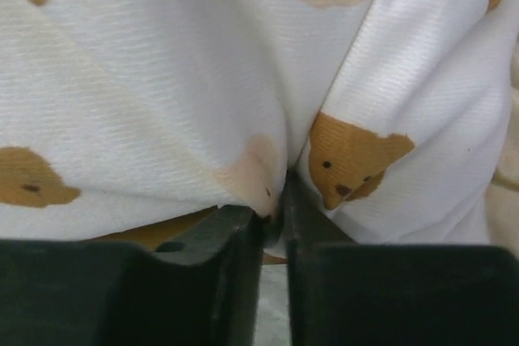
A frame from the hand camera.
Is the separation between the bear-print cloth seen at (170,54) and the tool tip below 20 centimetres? Yes.
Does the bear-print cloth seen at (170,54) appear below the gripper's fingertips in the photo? No.
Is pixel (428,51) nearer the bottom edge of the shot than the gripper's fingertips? No.
